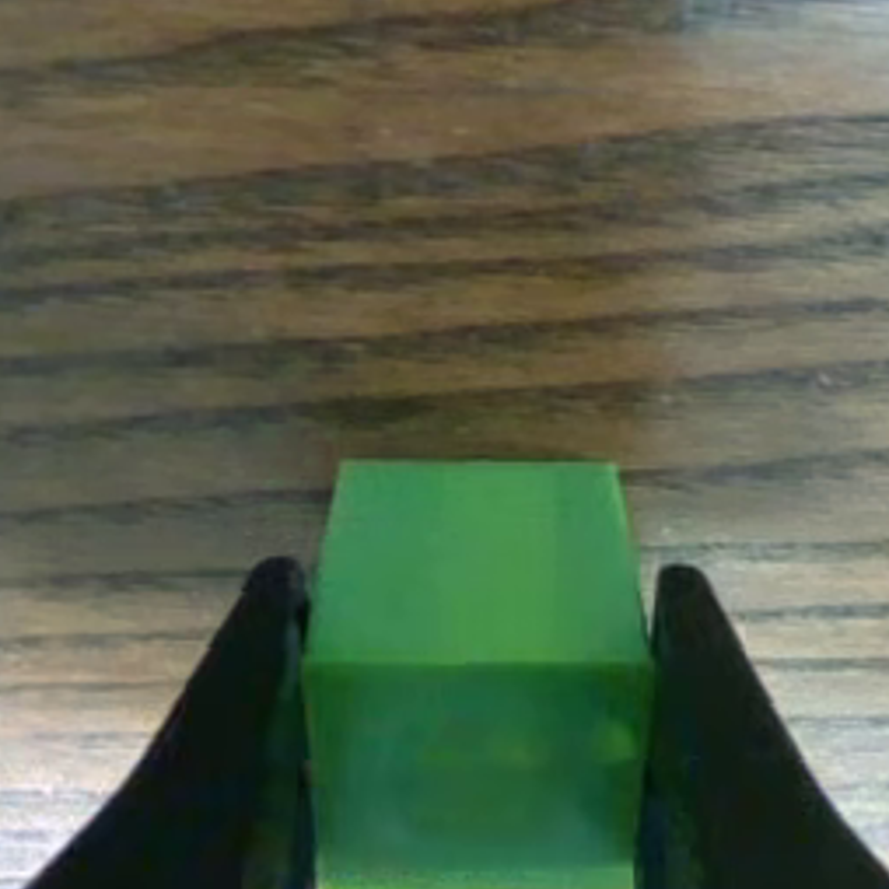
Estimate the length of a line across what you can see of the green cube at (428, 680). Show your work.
True size ≈ 2.5 cm
Edge pixels: (306, 680), (649, 680)
Size in pixels = 649 − 306 = 343 px
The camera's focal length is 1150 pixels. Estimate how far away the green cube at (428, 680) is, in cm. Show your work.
Depth = focal length × true size ÷ size in pixels = 1150 × 2.5 ÷ 343 = 8.4 cm
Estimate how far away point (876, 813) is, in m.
0.12
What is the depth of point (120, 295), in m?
0.10
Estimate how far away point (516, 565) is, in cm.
9.3
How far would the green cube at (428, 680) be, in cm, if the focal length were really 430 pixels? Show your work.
Depth = focal length × true size ÷ size in pixels = 430 × 2.5 ÷ 343 = 3.1 cm
